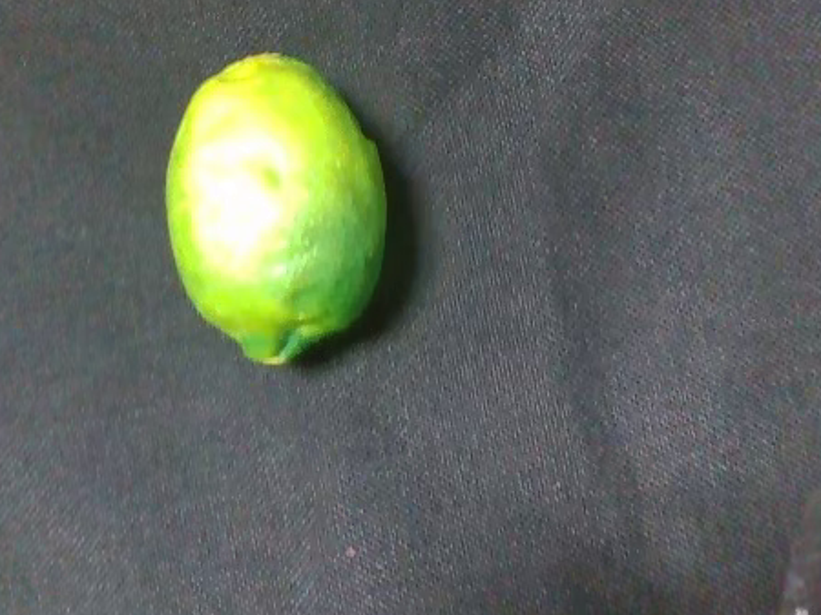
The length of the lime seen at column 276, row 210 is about 9 centimetres.
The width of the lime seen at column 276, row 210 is 6 centimetres.
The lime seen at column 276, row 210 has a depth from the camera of 29 centimetres.
